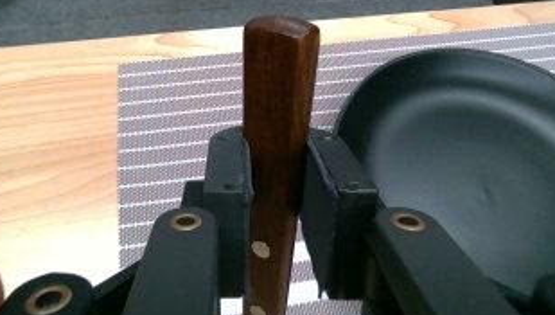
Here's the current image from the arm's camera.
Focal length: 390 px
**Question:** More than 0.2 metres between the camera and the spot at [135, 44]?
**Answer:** Yes.

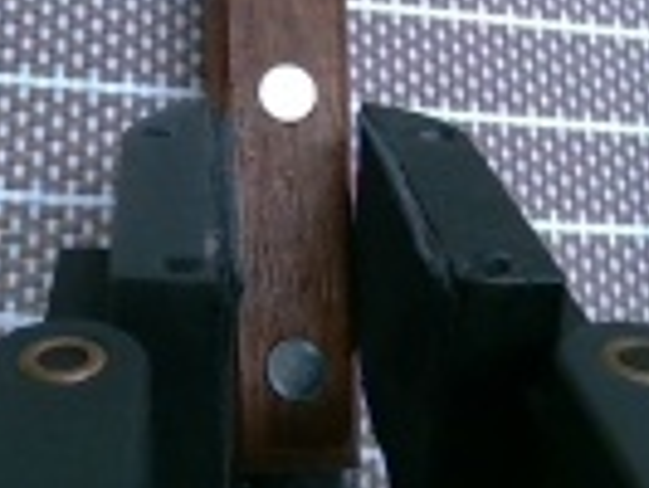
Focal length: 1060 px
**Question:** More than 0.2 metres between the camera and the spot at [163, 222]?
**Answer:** No.

